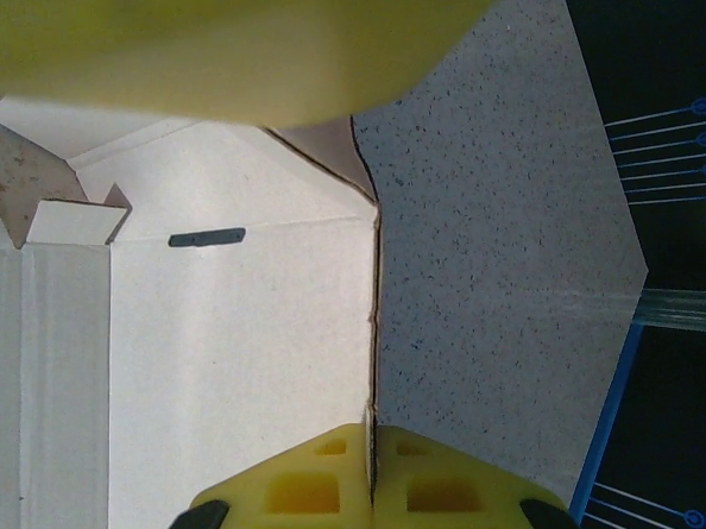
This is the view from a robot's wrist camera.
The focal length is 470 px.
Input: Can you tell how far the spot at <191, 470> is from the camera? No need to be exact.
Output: 17 cm
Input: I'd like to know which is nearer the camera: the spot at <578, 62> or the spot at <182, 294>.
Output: the spot at <182, 294>
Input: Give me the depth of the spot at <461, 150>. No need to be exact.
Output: 32 cm
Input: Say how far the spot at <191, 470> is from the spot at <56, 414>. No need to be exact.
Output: 5 cm
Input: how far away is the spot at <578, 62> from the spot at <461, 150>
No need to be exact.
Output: 21 cm
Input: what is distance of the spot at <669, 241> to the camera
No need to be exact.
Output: 55 cm
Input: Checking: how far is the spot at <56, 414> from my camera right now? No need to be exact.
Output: 17 cm
